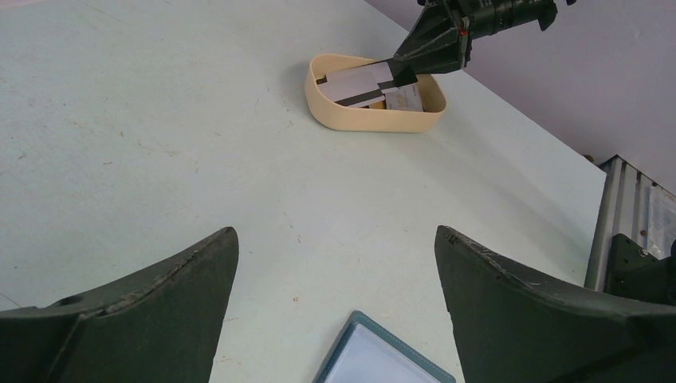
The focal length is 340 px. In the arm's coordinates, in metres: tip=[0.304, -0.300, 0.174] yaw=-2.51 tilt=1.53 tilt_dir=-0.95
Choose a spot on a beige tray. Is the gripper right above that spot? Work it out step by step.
Beige tray: at (343, 119)
Where the gripper would land: (277, 334)
Offset right in the picture ≈ 0.048 m
Offset up in the picture ≈ 0.244 m
Picture right, in the arm's axes = (cos(yaw), sin(yaw)) = (cos(-2.51), sin(-2.51)) = (-0.807, -0.590)
Picture up, in the arm's axes = (-sin(yaw), cos(yaw)) = (0.590, -0.807)
Move = offset right × picture right + offset up × picture up = 0.048 × (-0.807, -0.590) + 0.244 × (0.590, -0.807) = (0.105, -0.225) m
Target = tip + move = (0.304, -0.300) + (0.105, -0.225) = (0.409, -0.525) m
Length of the move = √(0.105² + (-0.225)²) = 0.248 m
Lined up (within 0.02 m)? 0.248 ≥ 0.02, so no
